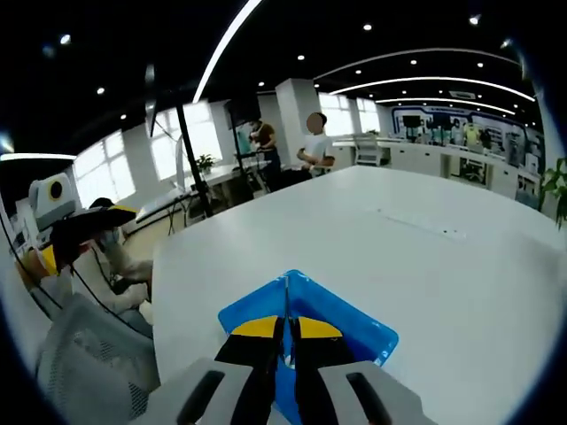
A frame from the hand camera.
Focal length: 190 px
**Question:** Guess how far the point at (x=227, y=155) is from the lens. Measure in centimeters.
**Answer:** 421

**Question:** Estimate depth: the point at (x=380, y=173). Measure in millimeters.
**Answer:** 842

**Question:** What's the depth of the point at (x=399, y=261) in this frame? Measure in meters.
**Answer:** 0.29

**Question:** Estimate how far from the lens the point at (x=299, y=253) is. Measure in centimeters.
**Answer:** 38

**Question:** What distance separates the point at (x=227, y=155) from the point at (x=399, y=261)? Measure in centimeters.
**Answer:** 464

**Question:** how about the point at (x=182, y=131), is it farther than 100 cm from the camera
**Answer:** nope

